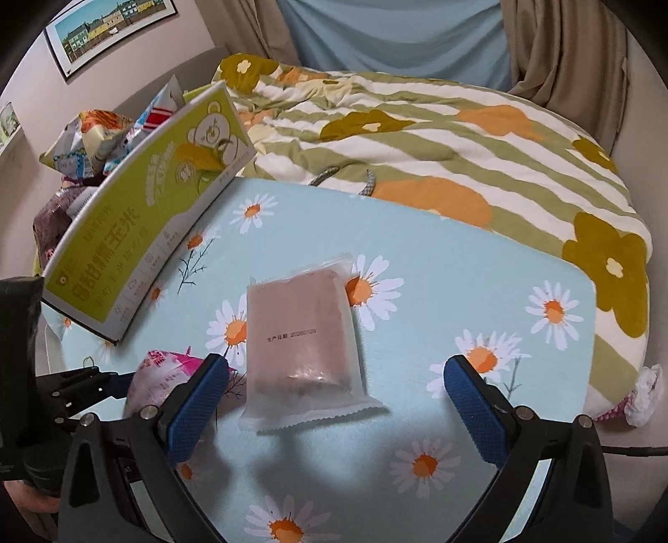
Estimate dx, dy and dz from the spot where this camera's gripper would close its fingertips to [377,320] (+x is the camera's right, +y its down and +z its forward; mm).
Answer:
(27, -13, 34)

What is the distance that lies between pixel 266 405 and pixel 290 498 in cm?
6.7

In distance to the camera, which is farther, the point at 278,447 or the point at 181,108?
the point at 181,108

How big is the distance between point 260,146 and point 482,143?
605 mm

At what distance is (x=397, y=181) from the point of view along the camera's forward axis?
0.47 metres

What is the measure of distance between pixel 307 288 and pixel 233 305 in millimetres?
79

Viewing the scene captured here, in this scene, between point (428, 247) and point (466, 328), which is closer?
point (466, 328)

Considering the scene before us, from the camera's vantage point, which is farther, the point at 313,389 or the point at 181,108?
the point at 181,108

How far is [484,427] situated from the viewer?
0.234ft

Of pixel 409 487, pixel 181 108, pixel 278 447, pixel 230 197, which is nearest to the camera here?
pixel 409 487

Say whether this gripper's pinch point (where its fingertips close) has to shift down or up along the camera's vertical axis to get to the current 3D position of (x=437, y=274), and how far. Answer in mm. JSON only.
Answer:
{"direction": "up", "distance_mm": 44}

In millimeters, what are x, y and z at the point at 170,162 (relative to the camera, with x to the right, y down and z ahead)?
(-162, -121, 197)

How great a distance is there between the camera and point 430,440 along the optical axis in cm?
12.0

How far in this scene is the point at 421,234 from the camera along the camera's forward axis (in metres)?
0.19

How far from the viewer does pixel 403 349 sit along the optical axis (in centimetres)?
15.1

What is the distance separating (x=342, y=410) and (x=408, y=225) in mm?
145

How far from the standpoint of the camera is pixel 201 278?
21.8 cm

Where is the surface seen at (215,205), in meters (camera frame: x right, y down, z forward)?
(-0.140, -0.094, 0.270)

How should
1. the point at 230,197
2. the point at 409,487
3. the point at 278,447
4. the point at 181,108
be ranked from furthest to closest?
the point at 230,197
the point at 181,108
the point at 278,447
the point at 409,487

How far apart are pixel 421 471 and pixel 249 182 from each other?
31.6 centimetres

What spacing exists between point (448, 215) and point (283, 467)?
428 mm

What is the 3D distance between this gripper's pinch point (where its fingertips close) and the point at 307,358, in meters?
0.01

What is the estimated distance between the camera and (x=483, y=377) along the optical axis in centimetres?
12.9

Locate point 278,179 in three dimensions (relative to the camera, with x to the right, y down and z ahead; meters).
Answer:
(-0.125, -0.238, 0.541)

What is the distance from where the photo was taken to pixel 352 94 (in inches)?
28.79

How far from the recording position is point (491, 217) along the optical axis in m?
0.39

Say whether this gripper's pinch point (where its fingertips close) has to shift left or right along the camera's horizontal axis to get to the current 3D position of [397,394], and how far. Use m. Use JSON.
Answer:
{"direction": "right", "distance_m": 0.036}
